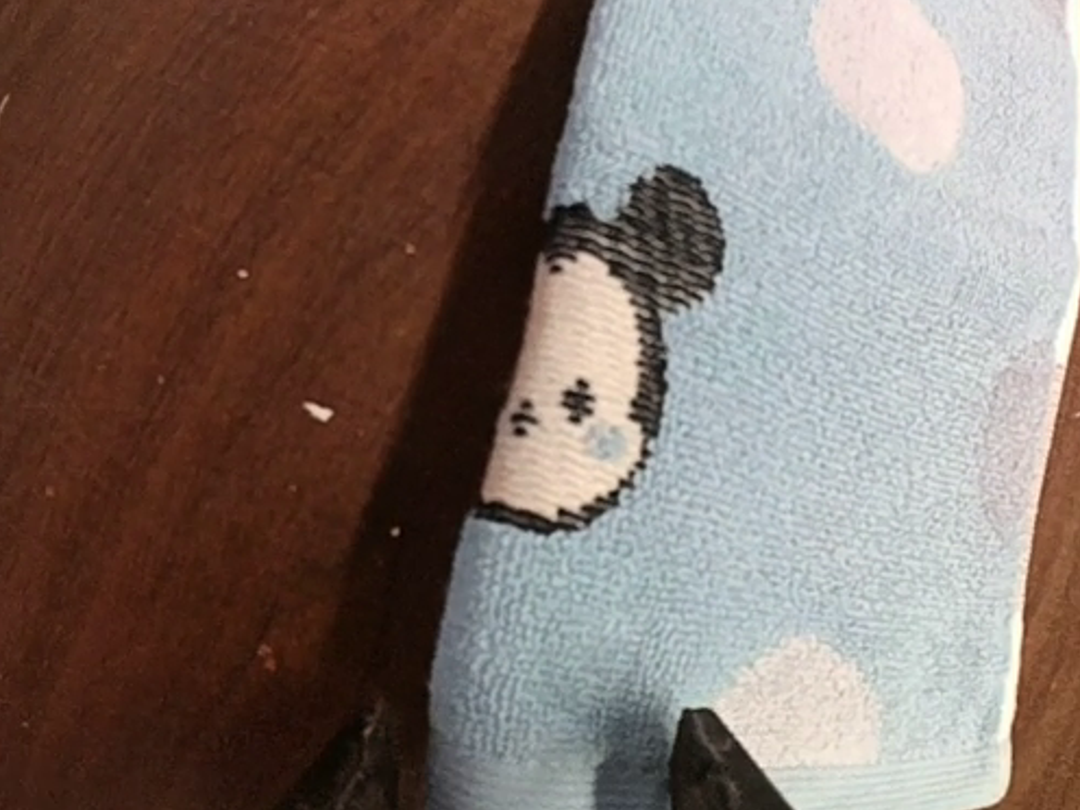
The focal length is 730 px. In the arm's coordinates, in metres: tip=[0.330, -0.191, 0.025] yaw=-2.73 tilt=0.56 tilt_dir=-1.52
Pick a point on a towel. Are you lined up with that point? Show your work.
Towel: pixel (756, 512)
Going straight down, the gripper lands at: (534, 746)
Error right in the picture ~ 0.036 m
Error up in the picture ~ 0.032 m
Picture right, in the arm's axes = (cos(yaw), sin(yaw)) = (cos(-2.73), sin(-2.73)) = (-0.916, -0.400)
Picture up, in the arm's axes = (-sin(yaw), cos(yaw)) = (0.400, -0.916)
Move = error right * picture right + error up * picture up = 0.036 * (-0.916, -0.400) + 0.032 * (0.400, -0.916) = (-0.020, -0.044) m
Goal = tip + move = (0.330, -0.191) + (-0.020, -0.044) = (0.310, -0.235) m
Distance to move = sqrt((-0.020)**2 + (-0.044)**2) = 0.048 m
Lined up (within 0.02 m)? 0.048 >= 0.02, so no
